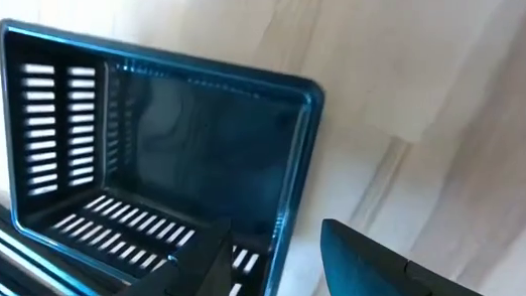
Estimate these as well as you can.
Which way should you move, and how far in each direction, so you point directly at the black basket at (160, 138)?
(A) 6.7cm to the right, 1.0cm up
(B) 6.7cm to the left, 1.0cm up
B
fingertips to the black basket, forward component along the tool axis only?
(A) 6.4cm
(B) 9.8cm
B
